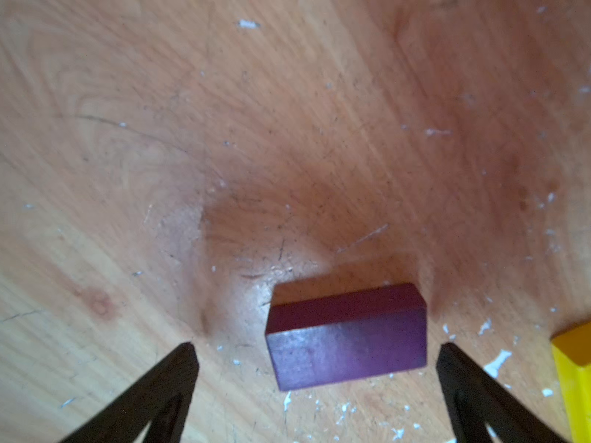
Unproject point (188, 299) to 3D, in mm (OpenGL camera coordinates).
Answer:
(-42, -29, -103)

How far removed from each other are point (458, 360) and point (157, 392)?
0.095 m

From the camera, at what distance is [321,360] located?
93 mm

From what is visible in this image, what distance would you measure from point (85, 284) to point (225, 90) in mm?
86

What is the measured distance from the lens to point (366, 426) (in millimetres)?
127

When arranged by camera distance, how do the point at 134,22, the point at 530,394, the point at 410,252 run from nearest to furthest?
the point at 134,22
the point at 410,252
the point at 530,394

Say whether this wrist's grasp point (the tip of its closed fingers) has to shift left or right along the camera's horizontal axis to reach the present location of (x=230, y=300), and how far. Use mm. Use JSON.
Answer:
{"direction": "left", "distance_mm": 34}

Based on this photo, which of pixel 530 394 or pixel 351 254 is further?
pixel 530 394

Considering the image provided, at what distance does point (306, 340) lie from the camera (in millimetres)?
91

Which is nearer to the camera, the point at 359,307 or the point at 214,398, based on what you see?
the point at 359,307

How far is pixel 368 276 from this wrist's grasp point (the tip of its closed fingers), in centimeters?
3.5

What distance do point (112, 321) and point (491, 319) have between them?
15.9 cm

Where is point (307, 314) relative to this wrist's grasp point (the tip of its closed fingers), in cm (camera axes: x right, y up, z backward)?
(-0.3, 1.5, 0.2)

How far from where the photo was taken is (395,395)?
119 mm

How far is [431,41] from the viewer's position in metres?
0.070

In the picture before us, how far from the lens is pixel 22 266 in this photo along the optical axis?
99 mm

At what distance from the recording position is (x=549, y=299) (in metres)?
0.100

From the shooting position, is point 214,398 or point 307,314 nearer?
point 307,314

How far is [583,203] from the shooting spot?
0.085 metres

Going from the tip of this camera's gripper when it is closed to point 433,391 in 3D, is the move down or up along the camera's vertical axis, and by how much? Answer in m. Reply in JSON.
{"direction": "down", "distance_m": 0.030}

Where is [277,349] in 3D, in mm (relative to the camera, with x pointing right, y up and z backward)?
(-6, -43, -92)

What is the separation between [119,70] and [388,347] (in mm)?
123

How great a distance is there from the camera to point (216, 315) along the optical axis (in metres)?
0.105

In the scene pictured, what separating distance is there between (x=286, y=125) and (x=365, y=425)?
139 mm

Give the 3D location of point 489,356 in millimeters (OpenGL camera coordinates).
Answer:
(91, -59, -110)

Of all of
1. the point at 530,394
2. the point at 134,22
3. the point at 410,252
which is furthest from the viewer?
the point at 530,394
